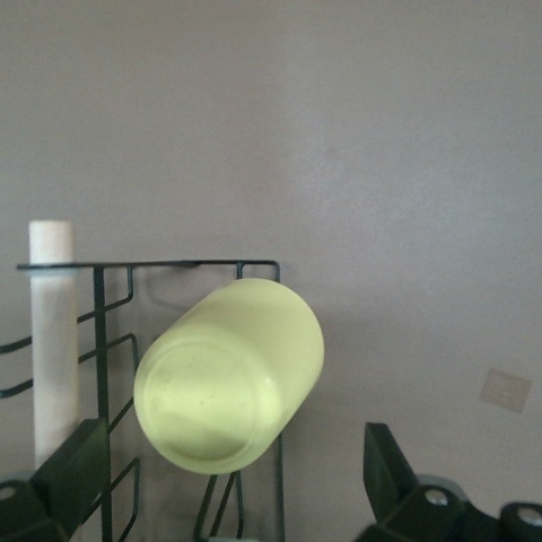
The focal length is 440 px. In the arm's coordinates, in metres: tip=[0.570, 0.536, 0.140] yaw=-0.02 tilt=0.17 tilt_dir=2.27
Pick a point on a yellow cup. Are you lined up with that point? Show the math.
Yellow cup: at (224, 378)
Going straight down, the gripper lands at: (239, 431)
Gap right in the image ≈ -0.001 m
Gap up in the image ≈ 0.026 m
Image right, in the arm's axes = (cos(yaw), sin(yaw)) = (cos(-0.02), sin(-0.02)) = (1.000, -0.020)
Image up, in the arm's axes = (-sin(yaw), cos(yaw)) = (0.020, 1.000)
Move = gap right · image right + gap up · image up = -0.001 · (1.000, -0.020) + 0.026 · (0.020, 1.000) = (0.000, 0.026) m
Target = tip + move = (0.570, 0.536) + (0.000, 0.026) = (0.570, 0.562) m
Length of the move = √(0.000² + 0.026²) = 0.026 m
Lined up (within 0.02 m)? 0.026 ≥ 0.02, so no
